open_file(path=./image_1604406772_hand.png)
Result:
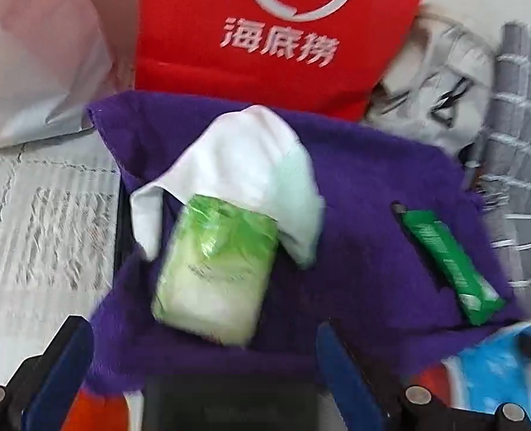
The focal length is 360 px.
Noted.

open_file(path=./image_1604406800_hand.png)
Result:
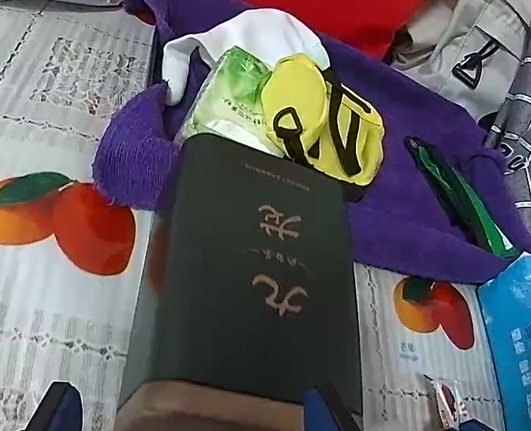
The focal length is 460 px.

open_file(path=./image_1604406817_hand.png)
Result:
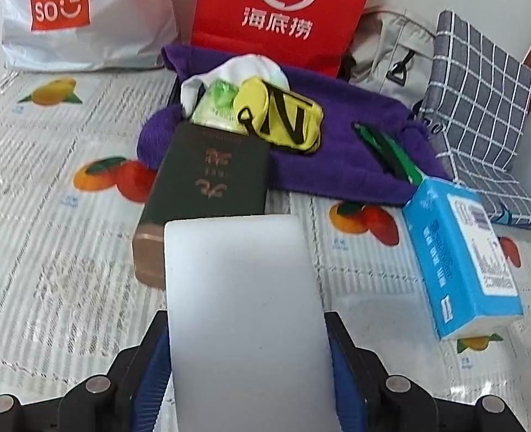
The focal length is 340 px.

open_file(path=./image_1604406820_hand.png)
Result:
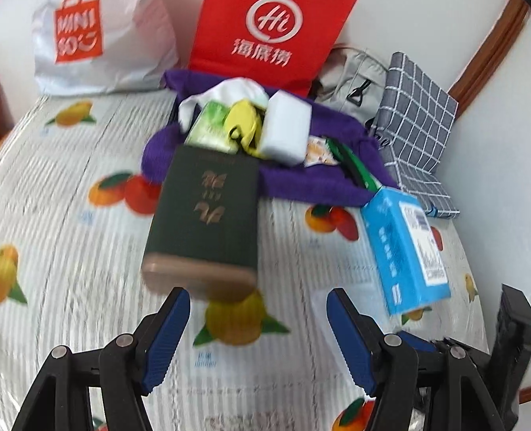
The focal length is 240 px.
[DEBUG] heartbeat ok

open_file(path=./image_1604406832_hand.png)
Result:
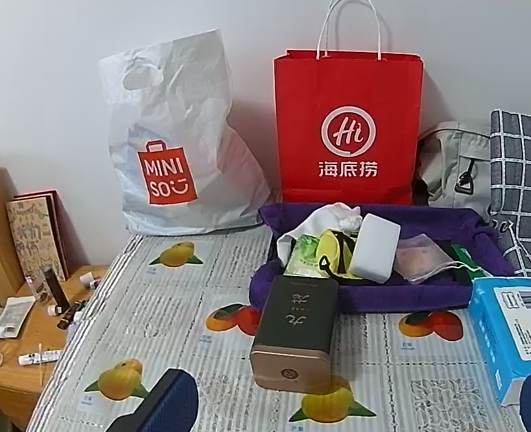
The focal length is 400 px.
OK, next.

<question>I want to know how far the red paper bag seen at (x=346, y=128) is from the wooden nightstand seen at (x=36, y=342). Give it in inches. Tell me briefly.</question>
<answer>29.3 inches</answer>
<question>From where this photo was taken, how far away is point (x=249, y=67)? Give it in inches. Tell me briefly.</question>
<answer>Its depth is about 27.6 inches.</answer>
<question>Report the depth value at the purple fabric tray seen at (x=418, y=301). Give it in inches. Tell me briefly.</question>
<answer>It's roughly 18.3 inches from the lens.</answer>
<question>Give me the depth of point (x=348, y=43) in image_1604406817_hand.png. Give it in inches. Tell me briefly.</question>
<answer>The depth is 17.6 inches.</answer>
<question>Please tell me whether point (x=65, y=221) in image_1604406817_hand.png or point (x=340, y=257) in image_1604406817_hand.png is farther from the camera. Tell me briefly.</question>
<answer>Point (x=340, y=257) in image_1604406817_hand.png is the more distant one.</answer>
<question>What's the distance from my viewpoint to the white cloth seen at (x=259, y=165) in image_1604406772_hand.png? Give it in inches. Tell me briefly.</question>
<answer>I'd say 9.7 inches.</answer>
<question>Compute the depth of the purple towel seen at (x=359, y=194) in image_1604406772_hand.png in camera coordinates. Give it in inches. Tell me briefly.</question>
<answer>Somewhere near 12.8 inches.</answer>
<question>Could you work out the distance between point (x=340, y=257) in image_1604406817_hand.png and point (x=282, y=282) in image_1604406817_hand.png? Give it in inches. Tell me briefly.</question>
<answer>They're about 8.2 inches apart.</answer>
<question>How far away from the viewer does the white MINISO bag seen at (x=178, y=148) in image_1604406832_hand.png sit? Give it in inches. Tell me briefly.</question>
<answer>I'd say 22.2 inches.</answer>
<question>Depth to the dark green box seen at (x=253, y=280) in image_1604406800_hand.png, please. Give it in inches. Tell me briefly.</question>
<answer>Roughly 6.1 inches.</answer>
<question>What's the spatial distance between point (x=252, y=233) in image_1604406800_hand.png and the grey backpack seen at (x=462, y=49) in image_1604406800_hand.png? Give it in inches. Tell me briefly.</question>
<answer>Close to 15.9 inches.</answer>
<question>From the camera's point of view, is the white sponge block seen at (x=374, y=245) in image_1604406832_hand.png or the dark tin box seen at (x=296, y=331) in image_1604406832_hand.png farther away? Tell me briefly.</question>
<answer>The white sponge block, it's more distant.</answer>
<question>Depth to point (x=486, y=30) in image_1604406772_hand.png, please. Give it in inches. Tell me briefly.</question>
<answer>Its depth is about 12.1 inches.</answer>
